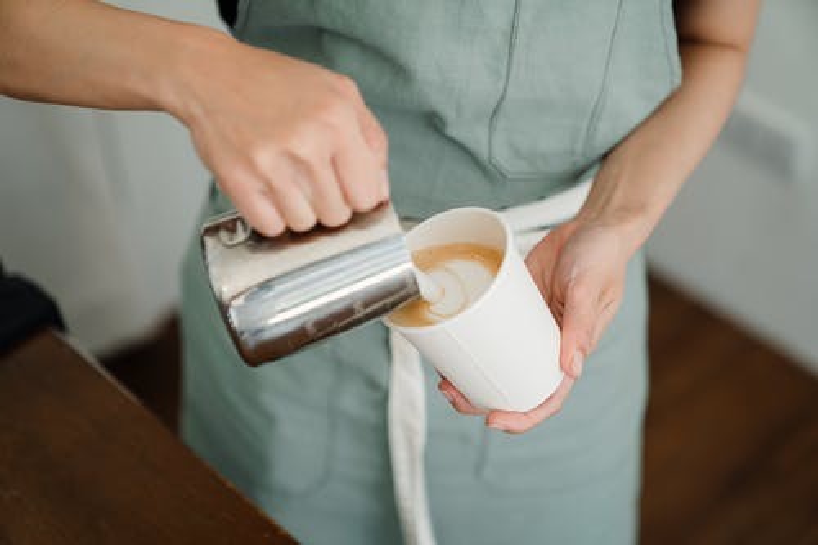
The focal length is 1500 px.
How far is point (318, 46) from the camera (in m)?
0.977
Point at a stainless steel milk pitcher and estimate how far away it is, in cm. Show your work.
Pixel: (305, 280)
Endpoints: (213, 292), (411, 264)
Span in pixels = √((411 − 213)² + (292 − 264)²) = 200 px
Real span ≈ 10.8 cm
Distance = focal length × real span / span in pixels = 1500 × 10.8 / 200 = 81.0 cm
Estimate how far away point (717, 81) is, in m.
1.054
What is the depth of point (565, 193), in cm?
104.2
